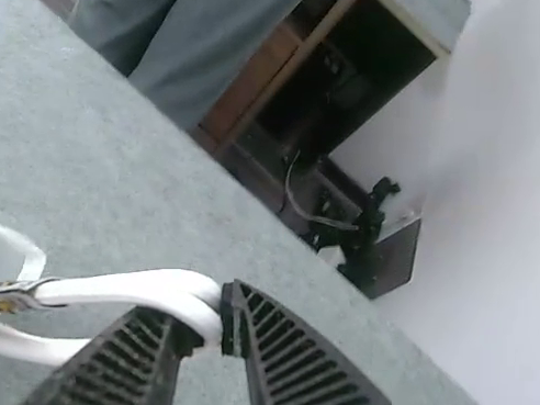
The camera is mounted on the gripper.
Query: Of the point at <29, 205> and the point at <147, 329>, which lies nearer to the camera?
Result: The point at <147, 329>
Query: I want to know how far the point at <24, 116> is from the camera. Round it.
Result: 18 in
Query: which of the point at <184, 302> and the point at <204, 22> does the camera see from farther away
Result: The point at <204, 22>
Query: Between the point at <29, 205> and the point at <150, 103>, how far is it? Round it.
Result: 8 in
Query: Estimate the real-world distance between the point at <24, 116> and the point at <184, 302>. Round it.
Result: 17 in
